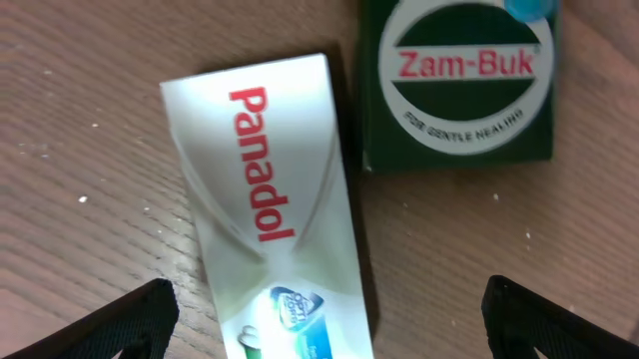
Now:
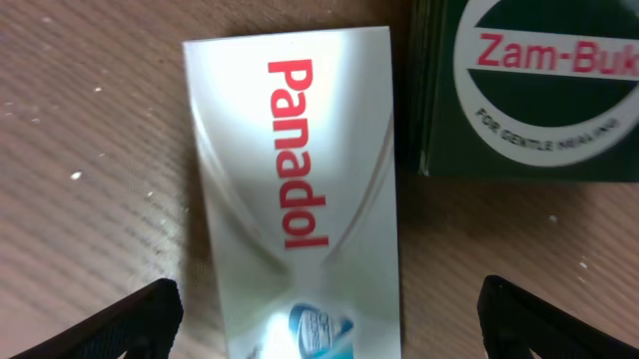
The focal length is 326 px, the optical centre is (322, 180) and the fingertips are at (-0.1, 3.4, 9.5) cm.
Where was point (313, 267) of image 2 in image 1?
[284, 255]
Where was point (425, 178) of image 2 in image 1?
[370, 173]
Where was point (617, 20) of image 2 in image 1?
[510, 28]
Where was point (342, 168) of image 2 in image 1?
[298, 171]
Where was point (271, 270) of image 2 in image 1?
[250, 261]
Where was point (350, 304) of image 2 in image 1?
[319, 284]
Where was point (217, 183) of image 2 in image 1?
[198, 194]
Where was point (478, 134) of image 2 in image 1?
[408, 132]
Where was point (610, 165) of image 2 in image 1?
[522, 147]
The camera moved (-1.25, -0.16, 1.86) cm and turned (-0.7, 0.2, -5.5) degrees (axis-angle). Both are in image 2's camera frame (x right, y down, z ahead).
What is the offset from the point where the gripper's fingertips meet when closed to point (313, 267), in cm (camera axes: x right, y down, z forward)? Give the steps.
In image 1: (284, 255)
Lens distortion: small
Corrected for the turn = (284, 255) rotated by (0.7, -0.2, 5.5) degrees = (276, 247)
Shift in x = 276 - 313 = -37 px
Pixels from centre = 276 - 322 = -46 px
Depth = (focal length × move right - pixels from centre × move ahead) / shift = (326 × (-1.25) - (-46) × 1.86) / (-37) = (-407.5 - (-85.56)) / (-37) = -321.94 / (-37) = 8.7 cm
Right of the camera = (x - centre x) × depth / focal length = (313 - 322) × 8.7 / 326 = -0.2 cm
Down from the camera = (y - centre y) × depth / focal length = (267 - 180) × 8.7 / 326 = 2.3 cm
Offset = (right, down, depth) - fingertips = (-0.2, 2.3, 8.7) - (-0.1, 3.4, 9.5) = (-0.1, -1.1, -0.8) cm
Is that point where the fingertips would close? maybe
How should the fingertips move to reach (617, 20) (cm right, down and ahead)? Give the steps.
In image 1: (510, 28)
Lens distortion: small
Corrected for the turn = (510, 28) rotated by (0.7, -0.2, 5.5) degrees = (523, 42)
Shift in x = 523 - 617 = -94 px
Pixels from centre = 523 - 322 = 201 px
Depth = (focal length × move right - pixels from centre × move ahead) / shift = (326 × (-1.25) - 201 × 1.86) / (-94) = (-407.5 - 373.86) / (-94) = -781.36 / (-94) = 8.3 cm
Right of the camera = (x - centre x) × depth / focal length = (617 - 322) × 8.3 / 326 = 7.5 cm
Down from the camera = (y - centre y) × depth / focal length = (20 - 180) × 8.3 / 326 = -4.1 cm
Offset = (right, down, depth) - fingertips = (7.5, -4.1, 8.3) - (-0.1, 3.4, 9.5) = (7.6, -7.5, -1.2) cm
Is that point where the fingertips would close? no
